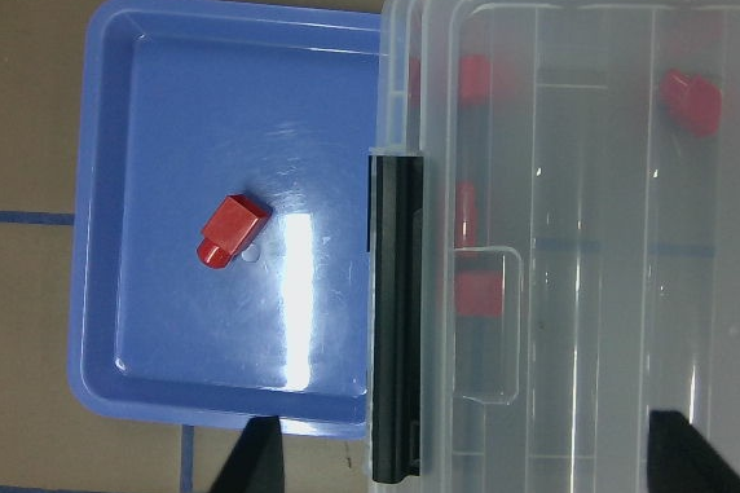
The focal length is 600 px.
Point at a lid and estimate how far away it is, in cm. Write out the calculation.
Position in the image: (217, 98)
Endpoints: (215, 424), (236, 3)
Apparent size = √((236 − 215)² + (424 − 3)²) = 422 px
True size ≈ 32.7 cm
Depth = focal length × true size ÷ apparent size = 600 × 32.7 ÷ 422 = 46.5 cm
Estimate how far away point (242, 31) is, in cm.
46.3
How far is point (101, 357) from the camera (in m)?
0.48
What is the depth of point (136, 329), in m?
0.49
